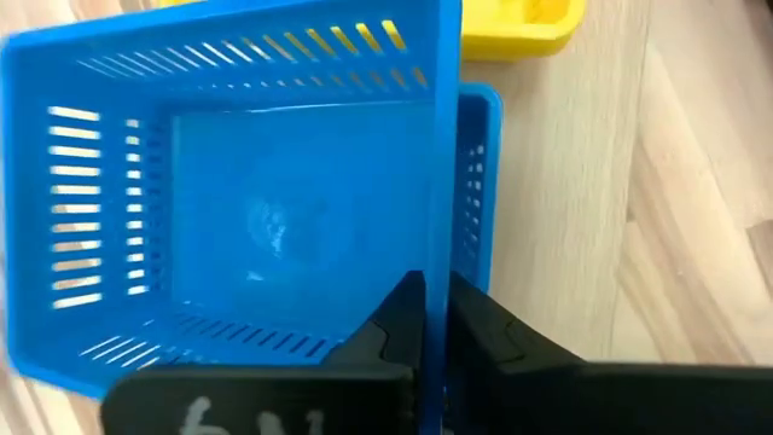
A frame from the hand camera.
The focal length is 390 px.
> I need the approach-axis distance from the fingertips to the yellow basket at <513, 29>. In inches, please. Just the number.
1.6
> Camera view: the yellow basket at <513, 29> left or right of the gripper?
right
